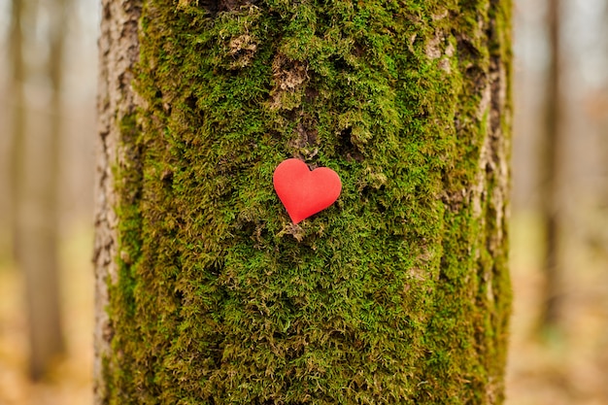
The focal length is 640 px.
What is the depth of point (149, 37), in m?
0.527
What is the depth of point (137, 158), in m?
0.542
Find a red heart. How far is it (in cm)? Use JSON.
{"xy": [305, 188], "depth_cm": 45.5}
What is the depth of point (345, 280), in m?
0.493
